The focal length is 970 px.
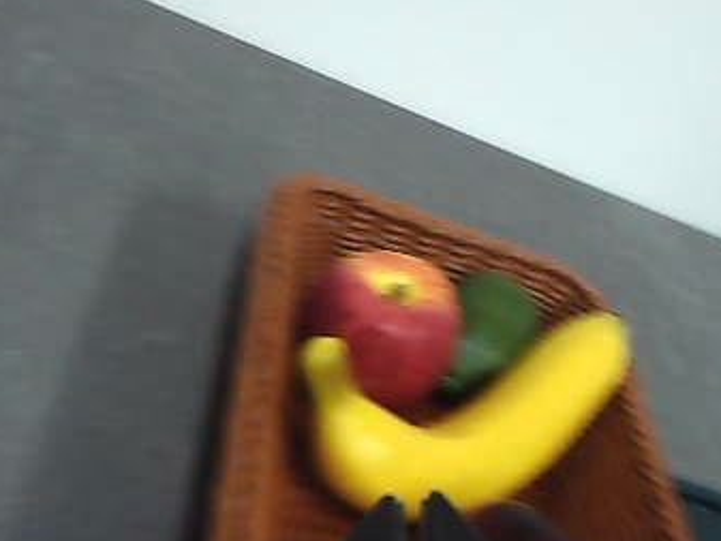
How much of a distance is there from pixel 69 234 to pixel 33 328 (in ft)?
0.240

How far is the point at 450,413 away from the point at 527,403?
47mm

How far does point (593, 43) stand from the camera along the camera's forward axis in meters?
0.744

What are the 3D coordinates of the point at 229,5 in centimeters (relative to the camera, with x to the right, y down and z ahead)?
(-9.5, -19.5, 72.7)

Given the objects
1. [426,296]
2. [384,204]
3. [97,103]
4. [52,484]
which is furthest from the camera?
[97,103]

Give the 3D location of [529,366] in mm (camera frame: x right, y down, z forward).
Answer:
(77, 44, 438)

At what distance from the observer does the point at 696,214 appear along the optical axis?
83.5 centimetres

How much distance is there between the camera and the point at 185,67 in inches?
26.42

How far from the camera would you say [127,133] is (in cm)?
57.4

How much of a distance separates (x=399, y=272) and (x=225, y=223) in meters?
0.151

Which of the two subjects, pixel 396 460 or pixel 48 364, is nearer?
pixel 396 460

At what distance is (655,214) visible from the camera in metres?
0.822

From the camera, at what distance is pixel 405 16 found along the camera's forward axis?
731 millimetres

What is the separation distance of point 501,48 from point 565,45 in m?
0.049

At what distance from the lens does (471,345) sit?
445 mm

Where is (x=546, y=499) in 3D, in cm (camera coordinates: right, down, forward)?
(8.7, 10.7, 44.6)

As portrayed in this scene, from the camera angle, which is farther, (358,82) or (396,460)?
(358,82)

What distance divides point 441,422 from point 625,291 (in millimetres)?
322

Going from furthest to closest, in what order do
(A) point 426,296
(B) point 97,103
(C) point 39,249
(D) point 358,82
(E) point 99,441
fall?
(D) point 358,82
(B) point 97,103
(C) point 39,249
(A) point 426,296
(E) point 99,441

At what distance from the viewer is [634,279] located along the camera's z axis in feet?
2.310

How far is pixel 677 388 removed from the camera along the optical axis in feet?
1.980

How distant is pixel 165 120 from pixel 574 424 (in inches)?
12.67
